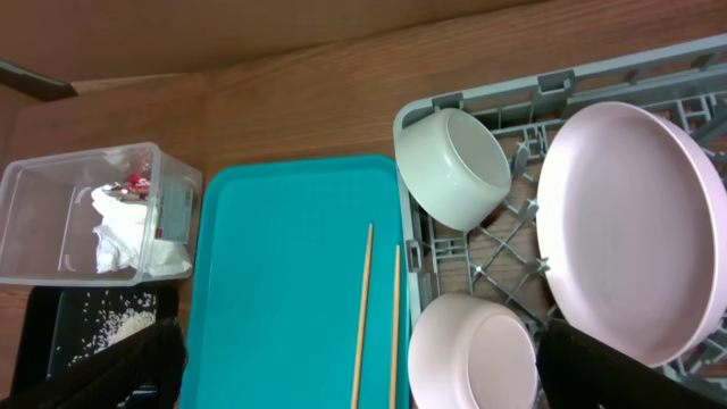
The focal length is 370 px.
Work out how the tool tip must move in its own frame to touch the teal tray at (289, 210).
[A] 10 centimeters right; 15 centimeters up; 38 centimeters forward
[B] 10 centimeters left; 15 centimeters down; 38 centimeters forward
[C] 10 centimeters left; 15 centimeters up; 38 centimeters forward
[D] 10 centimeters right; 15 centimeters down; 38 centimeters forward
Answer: [B]
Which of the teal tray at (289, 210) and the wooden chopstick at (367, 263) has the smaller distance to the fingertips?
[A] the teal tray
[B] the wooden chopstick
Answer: [B]
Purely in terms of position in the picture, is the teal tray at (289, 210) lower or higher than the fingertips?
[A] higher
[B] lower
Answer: [A]
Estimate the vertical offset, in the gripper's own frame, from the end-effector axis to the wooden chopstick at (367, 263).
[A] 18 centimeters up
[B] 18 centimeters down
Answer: [B]
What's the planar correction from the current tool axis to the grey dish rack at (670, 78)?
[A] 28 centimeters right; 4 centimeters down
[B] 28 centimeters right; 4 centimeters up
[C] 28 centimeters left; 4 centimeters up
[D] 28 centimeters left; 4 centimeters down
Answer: [B]
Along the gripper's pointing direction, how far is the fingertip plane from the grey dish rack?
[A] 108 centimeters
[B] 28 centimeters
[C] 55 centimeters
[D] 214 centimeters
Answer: [B]
